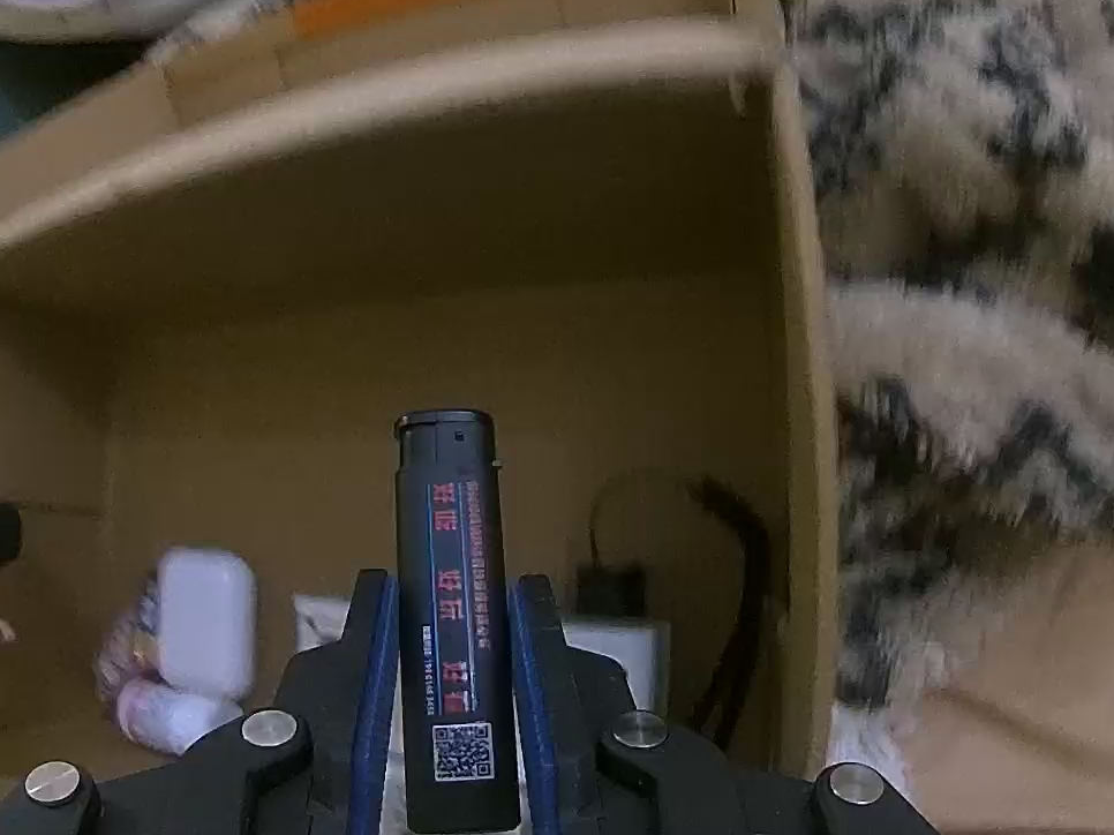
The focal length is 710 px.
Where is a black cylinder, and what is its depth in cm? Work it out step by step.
Position in the image: (451, 556)
Opposite edges: (400, 624), (506, 619)
Size in the image = sqrt((506 - 400)^2 + (624 - 619)^2) = 106 px
True size: about 1.7 cm
Distance from the camera = focal length * true size / size in the image = 710 * 1.7 / 106 = 11.4 cm
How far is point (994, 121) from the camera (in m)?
0.15
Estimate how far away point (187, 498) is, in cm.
27.7
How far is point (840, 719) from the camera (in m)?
0.17
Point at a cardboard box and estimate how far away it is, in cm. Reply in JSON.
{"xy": [521, 187], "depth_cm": 16.3}
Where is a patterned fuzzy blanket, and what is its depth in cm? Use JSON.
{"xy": [995, 67], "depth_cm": 15.8}
